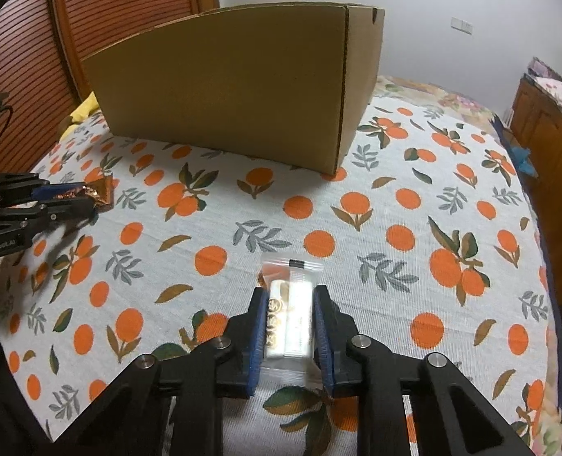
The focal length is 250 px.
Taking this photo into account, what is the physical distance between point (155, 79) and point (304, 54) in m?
0.134

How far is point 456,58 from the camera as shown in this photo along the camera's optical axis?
3.949ft

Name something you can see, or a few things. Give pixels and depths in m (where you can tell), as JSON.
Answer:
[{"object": "slatted wooden door", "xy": [124, 13]}, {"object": "box", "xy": [229, 81], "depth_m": 0.150}, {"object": "foil packet", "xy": [101, 192], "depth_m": 0.181}, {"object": "clear-wrapped white snack", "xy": [291, 318]}]

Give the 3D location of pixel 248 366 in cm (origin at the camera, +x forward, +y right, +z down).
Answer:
(7.2, -1.1, 4.5)

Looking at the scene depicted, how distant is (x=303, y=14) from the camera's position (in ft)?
0.315

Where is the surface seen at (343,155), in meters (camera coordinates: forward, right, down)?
(0.187, 0.049, -0.057)

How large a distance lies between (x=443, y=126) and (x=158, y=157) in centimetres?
31.6

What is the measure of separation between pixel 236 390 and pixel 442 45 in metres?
2.150

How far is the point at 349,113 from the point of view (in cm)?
16.1

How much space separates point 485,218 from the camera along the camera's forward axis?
0.149 m

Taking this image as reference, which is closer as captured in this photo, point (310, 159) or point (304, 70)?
point (304, 70)

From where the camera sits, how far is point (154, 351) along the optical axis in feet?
0.368

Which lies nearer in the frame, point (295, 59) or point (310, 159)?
point (295, 59)

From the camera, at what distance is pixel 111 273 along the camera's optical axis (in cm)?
14.3

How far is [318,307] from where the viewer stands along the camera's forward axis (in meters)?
0.102

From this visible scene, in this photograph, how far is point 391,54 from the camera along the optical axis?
1451 millimetres

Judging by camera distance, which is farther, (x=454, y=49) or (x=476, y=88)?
(x=476, y=88)

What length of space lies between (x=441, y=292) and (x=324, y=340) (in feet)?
0.284
